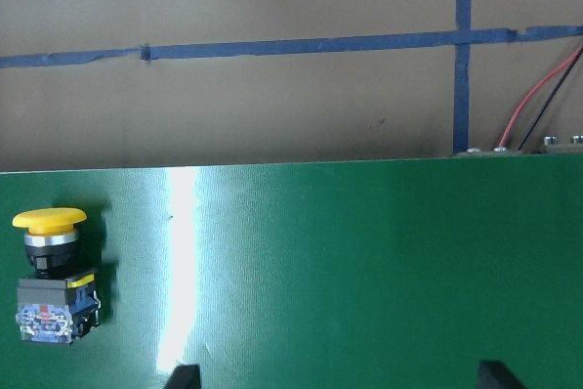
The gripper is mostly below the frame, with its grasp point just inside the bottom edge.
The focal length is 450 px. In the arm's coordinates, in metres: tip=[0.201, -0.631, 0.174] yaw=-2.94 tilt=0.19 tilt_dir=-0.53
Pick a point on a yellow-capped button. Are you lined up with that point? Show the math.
Yellow-capped button: at (52, 221)
Going straight down, the gripper lands at: (350, 309)
Gap right in the image ≈ -0.179 m
Gap up in the image ≈ 0.056 m
Image right, in the arm's axes = (cos(yaw), sin(yaw)) = (cos(-2.94), sin(-2.94)) = (-0.980, -0.200)
Image up, in the arm's axes = (-sin(yaw), cos(yaw)) = (0.200, -0.980)
Move = gap right × image right + gap up × image up = -0.179 × (-0.980, -0.200) + 0.056 × (0.200, -0.980) = (0.187, -0.019) m
Goal = tip + move = (0.201, -0.631) + (0.187, -0.019) = (0.388, -0.650) m
Length of the move = √(0.187² + (-0.019)²) = 0.188 m
Lined up (within 0.02 m)? 0.188 ≥ 0.02, so no
